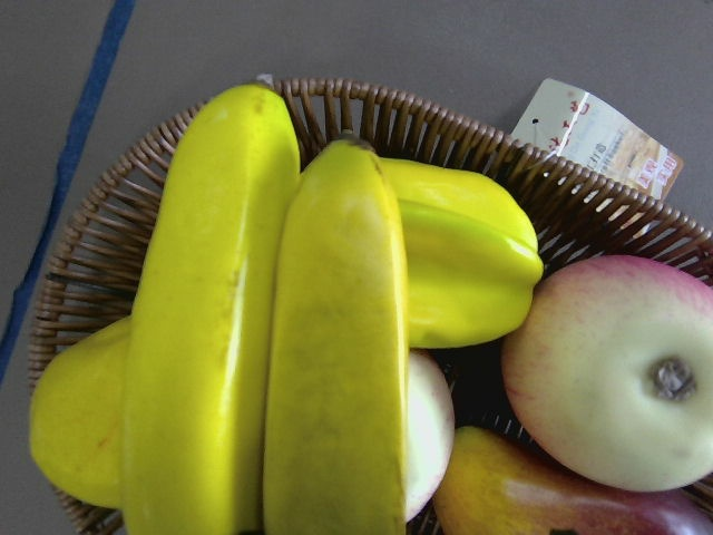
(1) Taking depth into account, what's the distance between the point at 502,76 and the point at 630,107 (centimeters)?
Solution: 5.8
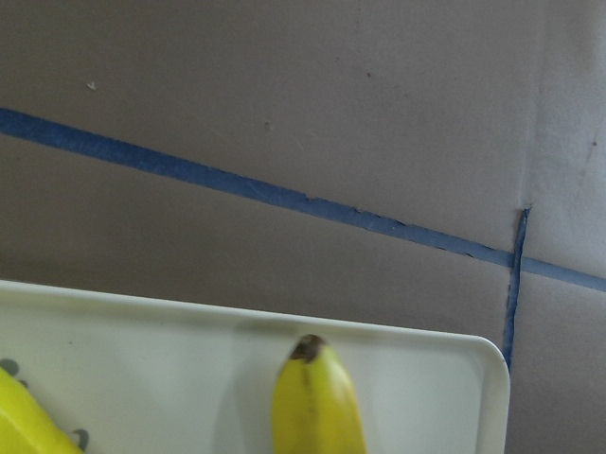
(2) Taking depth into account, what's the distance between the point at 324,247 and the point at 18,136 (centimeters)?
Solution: 14.2
